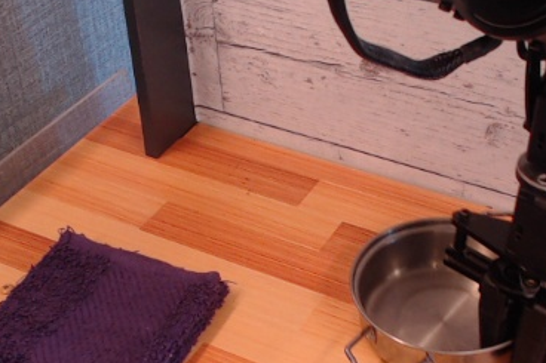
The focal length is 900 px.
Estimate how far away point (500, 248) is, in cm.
41.6
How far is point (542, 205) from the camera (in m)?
0.388
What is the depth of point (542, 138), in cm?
37.4
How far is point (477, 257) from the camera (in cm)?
44.3
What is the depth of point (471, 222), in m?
0.433
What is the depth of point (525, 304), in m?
0.425
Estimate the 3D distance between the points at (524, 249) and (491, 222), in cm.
3.5
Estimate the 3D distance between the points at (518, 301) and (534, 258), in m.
0.032
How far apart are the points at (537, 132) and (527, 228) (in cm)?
4.5
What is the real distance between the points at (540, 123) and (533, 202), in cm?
3.6
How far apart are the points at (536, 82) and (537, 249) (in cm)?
7.3
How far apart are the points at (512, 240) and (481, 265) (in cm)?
3.2
